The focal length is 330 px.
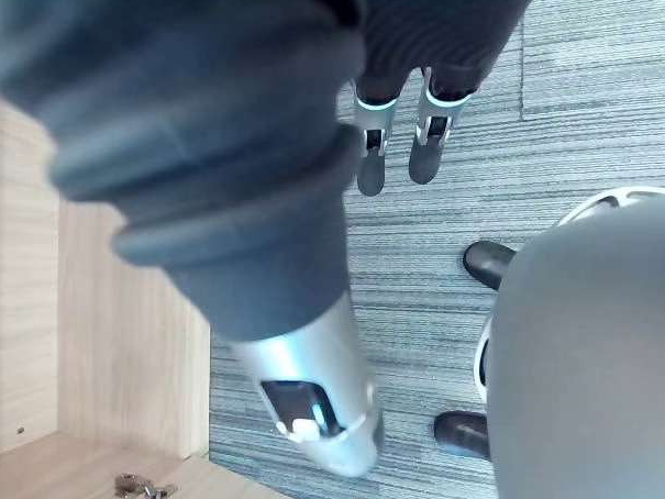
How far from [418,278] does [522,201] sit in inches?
8.12

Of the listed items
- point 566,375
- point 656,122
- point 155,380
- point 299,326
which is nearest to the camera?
point 299,326

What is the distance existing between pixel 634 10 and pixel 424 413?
0.717 meters

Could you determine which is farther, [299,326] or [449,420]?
[449,420]

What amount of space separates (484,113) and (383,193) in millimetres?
208

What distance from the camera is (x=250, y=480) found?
1.979ft

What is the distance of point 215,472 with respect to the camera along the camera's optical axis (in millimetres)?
609

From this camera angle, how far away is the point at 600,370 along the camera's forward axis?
0.283 ft

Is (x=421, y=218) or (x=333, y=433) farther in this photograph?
(x=421, y=218)

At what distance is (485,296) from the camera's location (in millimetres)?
567

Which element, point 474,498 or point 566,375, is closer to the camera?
point 566,375

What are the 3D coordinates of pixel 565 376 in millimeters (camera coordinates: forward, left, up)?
(94, -65, -35)

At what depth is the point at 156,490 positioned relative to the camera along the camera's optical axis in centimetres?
53.0

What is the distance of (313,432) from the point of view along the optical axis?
2.76 inches

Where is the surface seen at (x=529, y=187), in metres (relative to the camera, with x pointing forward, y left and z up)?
(0.555, -0.316, 0.100)

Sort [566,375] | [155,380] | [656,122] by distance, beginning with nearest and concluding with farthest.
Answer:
1. [566,375]
2. [656,122]
3. [155,380]

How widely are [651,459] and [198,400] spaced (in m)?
0.749

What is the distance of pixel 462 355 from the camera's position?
0.571 metres

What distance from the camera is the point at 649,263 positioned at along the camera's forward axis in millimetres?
106

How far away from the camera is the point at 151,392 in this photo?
66.3 cm

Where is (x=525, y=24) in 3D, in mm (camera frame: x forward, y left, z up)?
(562, -310, 361)

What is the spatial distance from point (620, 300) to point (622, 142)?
0.568 m
